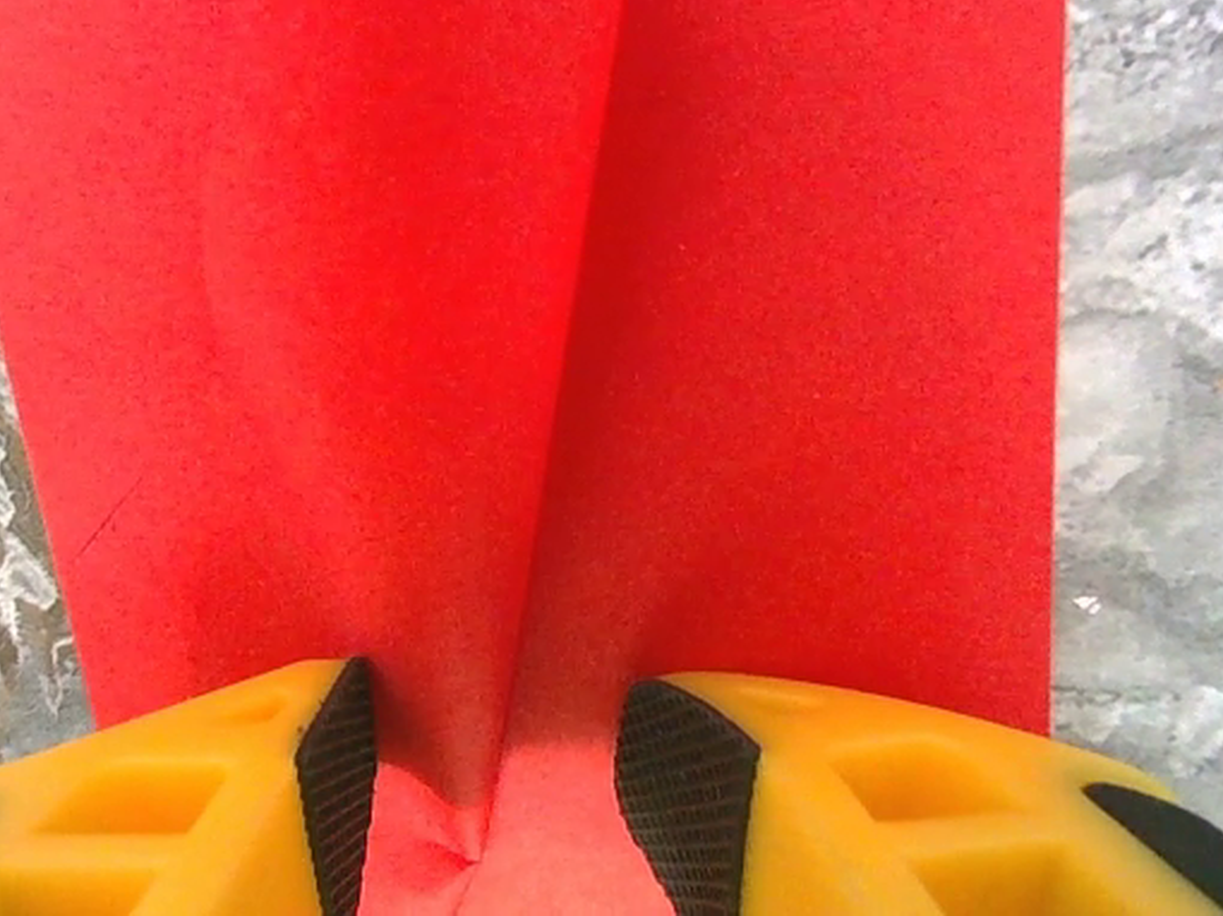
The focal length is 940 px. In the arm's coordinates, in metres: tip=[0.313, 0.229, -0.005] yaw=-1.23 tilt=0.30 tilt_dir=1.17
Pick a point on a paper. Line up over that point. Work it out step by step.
Paper: pixel (466, 248)
Going straight down, the gripper lands at: (527, 696)
Gap right in the picture: about 0.000 m
Gap up in the picture: about 0.047 m
Picture right, in the arm's axes = (cos(yaw), sin(yaw)) = (cos(-1.23), sin(-1.23)) = (0.334, -0.942)
Picture up, in the arm's axes = (-sin(yaw), cos(yaw)) = (0.942, 0.334)
Move = gap right * picture right + gap up * picture up = 0.000 * (0.334, -0.942) + 0.047 * (0.942, 0.334) = (0.044, 0.016) m
New position = tip + move = (0.313, 0.229) + (0.044, 0.016) = (0.357, 0.245) m
Distance to move = sqrt(0.044^2 + 0.016^2) = 0.047 m
Already lined up (within 0.02 m)? 0.047 >= 0.02, so no
